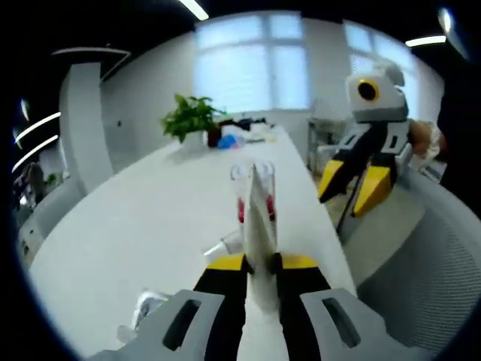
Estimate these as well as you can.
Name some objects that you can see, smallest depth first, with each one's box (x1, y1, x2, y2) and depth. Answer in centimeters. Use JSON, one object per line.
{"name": "clear plastic cup", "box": [203, 231, 244, 264], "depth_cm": 24.0}
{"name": "green potted plant", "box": [160, 94, 225, 146], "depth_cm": 82.3}
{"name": "blue plastic bag", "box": [217, 135, 237, 149], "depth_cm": 86.7}

